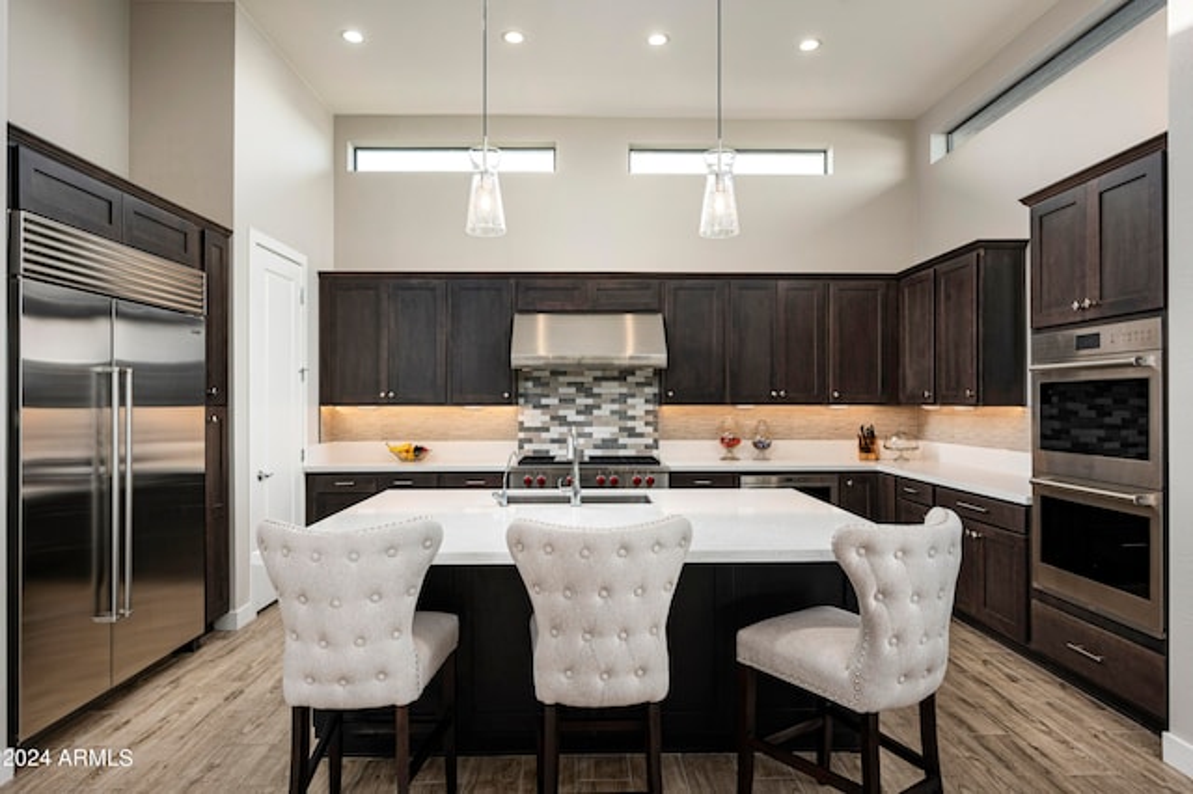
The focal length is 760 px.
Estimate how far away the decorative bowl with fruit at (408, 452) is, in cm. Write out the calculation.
Edges: (388, 451), (430, 451)
Physical span ≈ 31.4 cm
Span in pixels = 430 - 388 = 42 px
Distance = focal length * physical span / span in pixels = 760 * 31.4 / 42 = 568.2 cm
